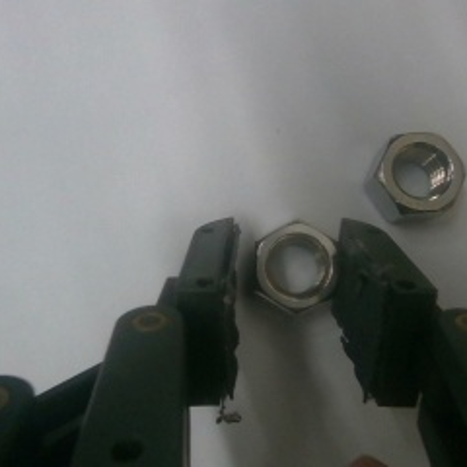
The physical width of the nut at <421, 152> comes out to 2 centimetres.
